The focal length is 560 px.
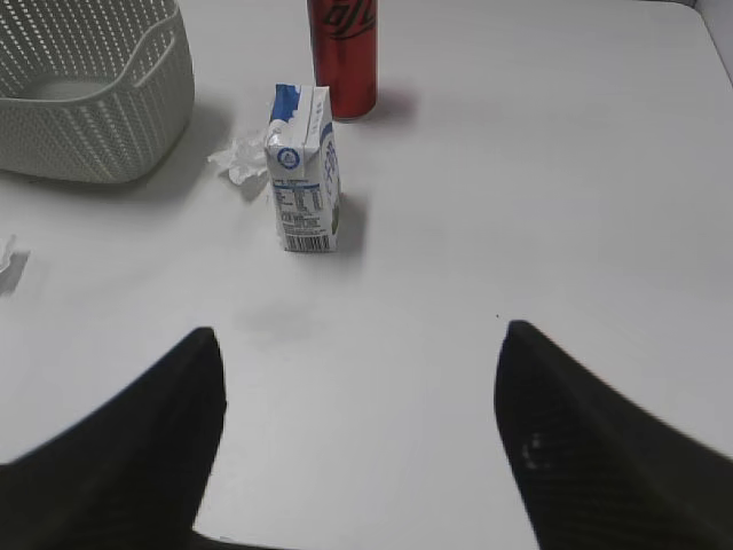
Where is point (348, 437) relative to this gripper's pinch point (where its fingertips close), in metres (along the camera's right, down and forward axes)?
(-0.011, 0.082, 0.211)

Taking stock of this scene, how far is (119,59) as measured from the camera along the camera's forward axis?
1.673 ft

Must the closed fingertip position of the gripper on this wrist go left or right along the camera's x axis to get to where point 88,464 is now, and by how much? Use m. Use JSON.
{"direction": "left", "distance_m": 0.034}

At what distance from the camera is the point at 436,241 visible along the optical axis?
0.419 meters

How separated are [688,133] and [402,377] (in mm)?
334

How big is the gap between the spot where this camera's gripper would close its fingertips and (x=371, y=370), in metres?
0.241

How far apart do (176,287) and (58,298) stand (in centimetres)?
8.2

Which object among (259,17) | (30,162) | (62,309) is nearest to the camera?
(62,309)

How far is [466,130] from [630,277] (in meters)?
0.186

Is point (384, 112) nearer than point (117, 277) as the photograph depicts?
No

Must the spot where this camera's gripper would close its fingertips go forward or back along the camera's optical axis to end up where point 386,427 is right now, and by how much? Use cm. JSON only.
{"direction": "forward", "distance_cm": 21.3}

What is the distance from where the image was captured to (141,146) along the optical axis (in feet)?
1.322

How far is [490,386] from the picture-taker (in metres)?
0.348

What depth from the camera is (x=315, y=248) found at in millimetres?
409

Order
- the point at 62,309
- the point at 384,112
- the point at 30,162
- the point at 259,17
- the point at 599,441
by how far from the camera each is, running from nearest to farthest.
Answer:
1. the point at 599,441
2. the point at 62,309
3. the point at 30,162
4. the point at 384,112
5. the point at 259,17

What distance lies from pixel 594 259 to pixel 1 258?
422 mm

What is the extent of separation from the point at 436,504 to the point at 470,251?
0.177 metres

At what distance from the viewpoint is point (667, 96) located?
0.512m

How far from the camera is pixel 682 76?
0.528 meters

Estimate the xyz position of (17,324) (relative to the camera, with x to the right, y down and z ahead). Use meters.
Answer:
(-0.239, 0.048, 0.386)

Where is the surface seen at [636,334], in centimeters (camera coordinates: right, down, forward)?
(17.4, 5.2, 36.8)

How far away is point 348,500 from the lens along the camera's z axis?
0.311 metres

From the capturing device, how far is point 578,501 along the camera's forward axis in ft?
0.271

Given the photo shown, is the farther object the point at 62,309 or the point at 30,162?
the point at 30,162

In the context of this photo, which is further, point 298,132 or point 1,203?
point 1,203

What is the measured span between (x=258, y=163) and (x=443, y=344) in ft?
0.692

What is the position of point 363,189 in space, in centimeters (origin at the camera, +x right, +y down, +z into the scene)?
(-0.4, -5.2, 45.3)
